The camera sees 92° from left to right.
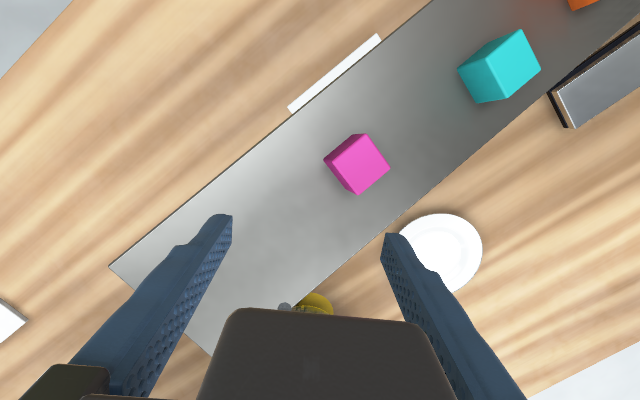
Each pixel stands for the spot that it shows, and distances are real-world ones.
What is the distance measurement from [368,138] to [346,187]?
0.045m

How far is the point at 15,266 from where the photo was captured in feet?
1.420

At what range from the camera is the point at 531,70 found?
24.0cm

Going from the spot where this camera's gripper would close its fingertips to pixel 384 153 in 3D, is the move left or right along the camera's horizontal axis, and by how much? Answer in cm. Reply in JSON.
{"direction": "right", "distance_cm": 6.2}

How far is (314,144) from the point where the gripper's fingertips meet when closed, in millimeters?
109

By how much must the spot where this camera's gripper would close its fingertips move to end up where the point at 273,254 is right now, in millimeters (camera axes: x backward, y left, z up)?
(-97, 33, -26)

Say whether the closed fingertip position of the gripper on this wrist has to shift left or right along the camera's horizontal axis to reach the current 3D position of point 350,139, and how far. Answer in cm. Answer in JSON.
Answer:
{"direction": "right", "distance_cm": 3.0}

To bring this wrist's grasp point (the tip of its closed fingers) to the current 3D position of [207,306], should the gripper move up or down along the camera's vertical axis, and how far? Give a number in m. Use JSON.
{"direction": "down", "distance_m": 0.069}

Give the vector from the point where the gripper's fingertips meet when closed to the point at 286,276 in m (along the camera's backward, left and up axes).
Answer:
(-0.103, 0.023, -0.046)

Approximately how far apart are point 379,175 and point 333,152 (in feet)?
0.136

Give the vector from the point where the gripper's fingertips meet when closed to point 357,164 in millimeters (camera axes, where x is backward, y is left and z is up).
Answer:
(-62, -34, 47)

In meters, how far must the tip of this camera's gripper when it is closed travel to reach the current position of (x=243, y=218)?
0.103

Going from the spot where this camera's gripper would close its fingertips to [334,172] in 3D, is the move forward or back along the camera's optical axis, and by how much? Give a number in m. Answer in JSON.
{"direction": "forward", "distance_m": 0.082}

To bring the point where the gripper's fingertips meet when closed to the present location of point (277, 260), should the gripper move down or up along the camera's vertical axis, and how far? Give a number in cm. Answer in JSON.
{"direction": "down", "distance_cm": 3.2}

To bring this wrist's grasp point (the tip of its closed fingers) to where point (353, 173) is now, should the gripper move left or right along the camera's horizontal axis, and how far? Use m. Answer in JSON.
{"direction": "right", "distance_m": 0.031}

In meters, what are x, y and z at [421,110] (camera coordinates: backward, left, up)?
(-0.267, -0.087, 0.077)

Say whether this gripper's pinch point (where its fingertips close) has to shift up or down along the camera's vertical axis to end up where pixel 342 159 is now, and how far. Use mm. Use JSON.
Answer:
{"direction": "up", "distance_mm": 50}

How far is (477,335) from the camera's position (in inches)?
3.80

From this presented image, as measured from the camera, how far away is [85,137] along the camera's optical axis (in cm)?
37.8

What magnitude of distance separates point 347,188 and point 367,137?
4.5 centimetres
